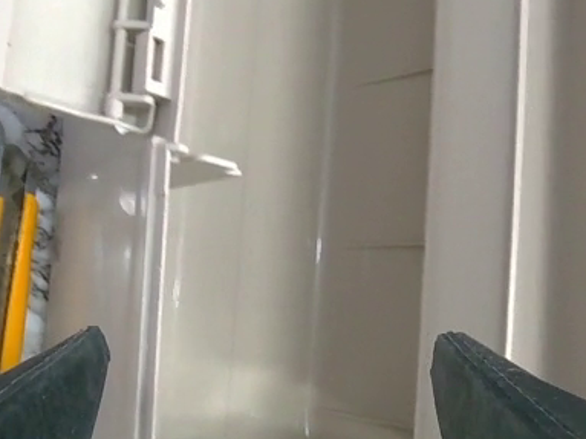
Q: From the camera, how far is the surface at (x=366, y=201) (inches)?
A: 15.8
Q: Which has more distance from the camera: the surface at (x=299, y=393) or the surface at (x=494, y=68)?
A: surface at (x=299, y=393)
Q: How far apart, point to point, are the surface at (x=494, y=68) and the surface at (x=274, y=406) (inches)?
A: 9.2
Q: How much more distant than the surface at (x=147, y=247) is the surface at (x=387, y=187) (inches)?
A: 7.8
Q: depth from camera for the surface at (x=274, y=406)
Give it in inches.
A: 14.7
